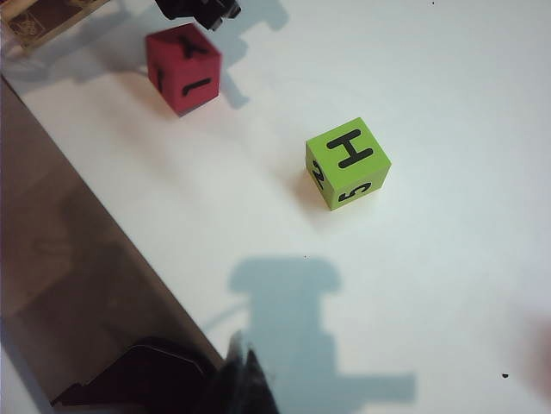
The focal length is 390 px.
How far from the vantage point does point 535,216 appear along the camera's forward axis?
0.340 meters

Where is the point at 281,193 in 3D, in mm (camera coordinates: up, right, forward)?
(11, 1, 362)

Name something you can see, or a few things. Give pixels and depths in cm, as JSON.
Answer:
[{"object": "red block", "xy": [182, 70], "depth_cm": 34.9}]

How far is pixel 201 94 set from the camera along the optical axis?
38.2 centimetres

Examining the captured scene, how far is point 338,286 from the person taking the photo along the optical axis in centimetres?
33.0

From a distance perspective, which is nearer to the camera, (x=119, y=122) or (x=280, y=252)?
(x=280, y=252)

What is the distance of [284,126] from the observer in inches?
15.24

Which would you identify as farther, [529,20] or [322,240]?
[529,20]

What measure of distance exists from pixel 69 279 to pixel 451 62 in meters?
1.118

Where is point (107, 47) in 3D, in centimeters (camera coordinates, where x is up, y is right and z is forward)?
(17.4, -19.2, 43.5)

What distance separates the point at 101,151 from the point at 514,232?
0.389m

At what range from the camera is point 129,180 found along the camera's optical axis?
37.7 centimetres

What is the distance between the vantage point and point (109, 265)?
112.8 cm

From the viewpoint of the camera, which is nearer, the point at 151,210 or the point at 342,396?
the point at 342,396

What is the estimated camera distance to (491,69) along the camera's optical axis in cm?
39.4

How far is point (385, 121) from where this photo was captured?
0.382 meters

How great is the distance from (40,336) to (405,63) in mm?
1148

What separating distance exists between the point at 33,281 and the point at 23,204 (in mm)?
248
